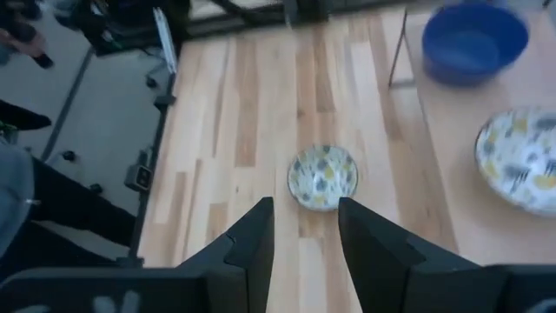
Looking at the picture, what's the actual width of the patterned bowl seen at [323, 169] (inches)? 4.7 in
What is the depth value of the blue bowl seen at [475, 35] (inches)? 15.8 in
